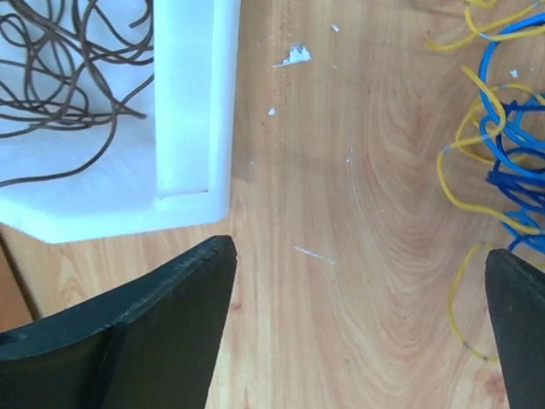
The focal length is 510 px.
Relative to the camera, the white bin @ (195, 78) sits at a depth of 19 cm.
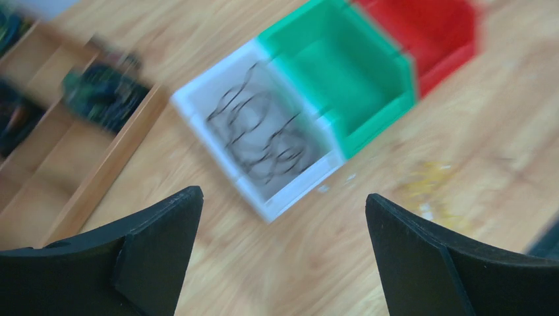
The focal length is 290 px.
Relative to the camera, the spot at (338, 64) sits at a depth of 41 cm.
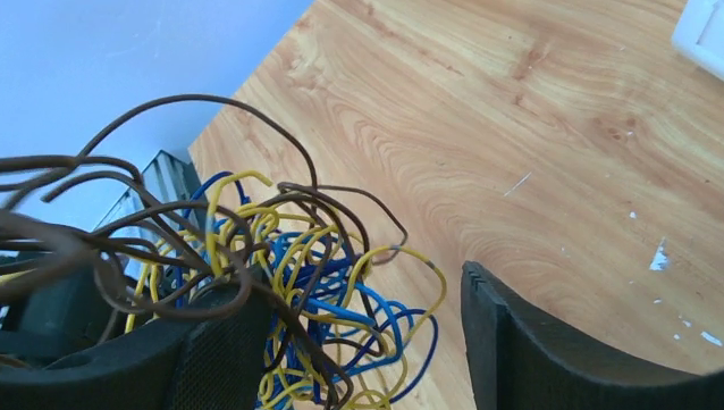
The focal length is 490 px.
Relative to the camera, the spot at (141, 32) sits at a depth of 56 cm.
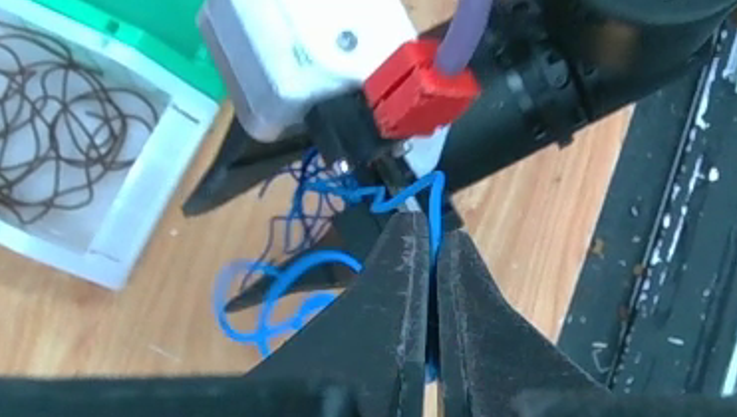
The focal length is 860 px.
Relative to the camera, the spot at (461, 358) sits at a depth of 9 cm.
